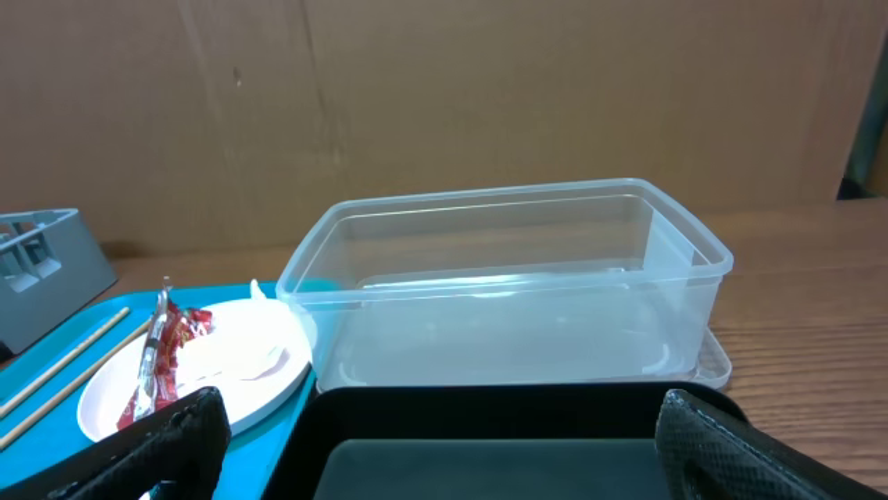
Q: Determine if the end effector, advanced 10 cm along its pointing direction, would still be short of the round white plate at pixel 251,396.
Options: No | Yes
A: Yes
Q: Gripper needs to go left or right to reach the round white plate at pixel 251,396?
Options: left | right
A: left
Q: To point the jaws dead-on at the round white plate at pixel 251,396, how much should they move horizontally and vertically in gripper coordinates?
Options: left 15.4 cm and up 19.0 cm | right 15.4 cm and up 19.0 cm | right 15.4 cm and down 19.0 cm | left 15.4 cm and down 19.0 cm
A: left 15.4 cm and down 19.0 cm
